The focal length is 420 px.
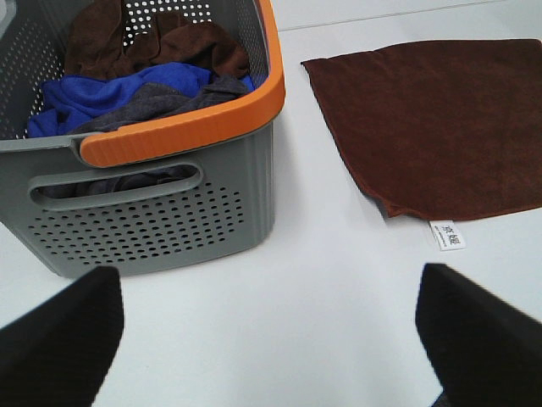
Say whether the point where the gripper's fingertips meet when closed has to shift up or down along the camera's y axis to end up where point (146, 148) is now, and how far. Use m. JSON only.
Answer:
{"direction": "up", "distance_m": 0.055}

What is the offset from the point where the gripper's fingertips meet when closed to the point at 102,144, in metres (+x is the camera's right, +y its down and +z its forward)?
(-0.104, -0.057, 0.141)

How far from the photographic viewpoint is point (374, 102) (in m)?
0.568

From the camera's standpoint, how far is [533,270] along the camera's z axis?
15.58 inches

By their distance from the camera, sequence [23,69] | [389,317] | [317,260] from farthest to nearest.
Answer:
[23,69], [317,260], [389,317]

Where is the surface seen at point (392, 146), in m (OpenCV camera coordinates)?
(0.150, -0.047, 0.511)

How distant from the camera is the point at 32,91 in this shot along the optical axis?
0.468 metres

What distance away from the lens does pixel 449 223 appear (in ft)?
1.419

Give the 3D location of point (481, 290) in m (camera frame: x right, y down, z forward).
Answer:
(0.051, 0.025, 0.101)

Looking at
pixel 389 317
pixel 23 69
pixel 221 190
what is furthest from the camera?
pixel 23 69

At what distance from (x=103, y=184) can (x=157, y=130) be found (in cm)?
8.6

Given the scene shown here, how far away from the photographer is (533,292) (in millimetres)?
381

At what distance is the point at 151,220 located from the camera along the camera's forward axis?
0.344 metres

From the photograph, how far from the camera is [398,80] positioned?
0.596 m

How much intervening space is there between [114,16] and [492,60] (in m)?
0.527

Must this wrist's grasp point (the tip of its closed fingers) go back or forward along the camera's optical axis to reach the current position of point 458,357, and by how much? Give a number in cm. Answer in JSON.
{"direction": "back", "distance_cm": 2.1}

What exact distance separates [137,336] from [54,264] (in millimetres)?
98

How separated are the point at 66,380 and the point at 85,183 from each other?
0.832ft

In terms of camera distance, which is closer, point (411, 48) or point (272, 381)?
point (272, 381)

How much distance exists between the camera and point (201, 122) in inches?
10.64

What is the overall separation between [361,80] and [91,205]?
426mm

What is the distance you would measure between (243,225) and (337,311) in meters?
0.115

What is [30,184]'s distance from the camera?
0.285 m

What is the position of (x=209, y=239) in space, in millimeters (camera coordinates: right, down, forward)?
(-55, 50, 380)

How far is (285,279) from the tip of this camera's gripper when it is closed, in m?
0.287

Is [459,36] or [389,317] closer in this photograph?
[389,317]

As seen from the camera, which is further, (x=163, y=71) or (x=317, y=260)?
(x=163, y=71)
